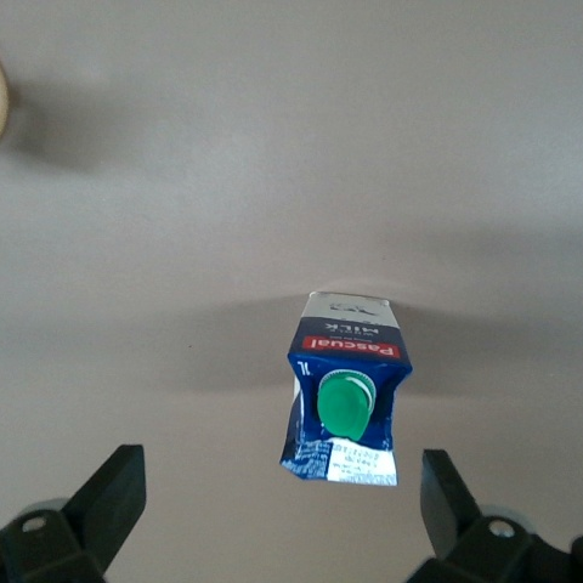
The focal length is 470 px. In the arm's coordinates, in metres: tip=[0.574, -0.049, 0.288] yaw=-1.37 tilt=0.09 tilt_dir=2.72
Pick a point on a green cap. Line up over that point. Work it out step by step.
Green cap: at (346, 391)
Where the gripper would land: (304, 378)
Gap right in the picture ~ 0.023 m
Gap up in the picture ~ -0.003 m
Picture right, in the arm's axes = (cos(yaw), sin(yaw)) = (cos(-1.37), sin(-1.37)) = (0.199, -0.980)
Picture up, in the arm's axes = (-sin(yaw), cos(yaw)) = (0.980, 0.199)
Move = gap right * picture right + gap up * picture up = 0.023 * (0.199, -0.980) + (-0.003) * (0.980, 0.199) = (0.002, -0.023) m
Goal = tip + move = (0.574, -0.049) + (0.002, -0.023) = (0.576, -0.072) m
Length of the move = sqrt(0.002**2 + (-0.023)**2) = 0.023 m
Lined up to begin with (within 0.02 m)? 0.023 >= 0.02, so no
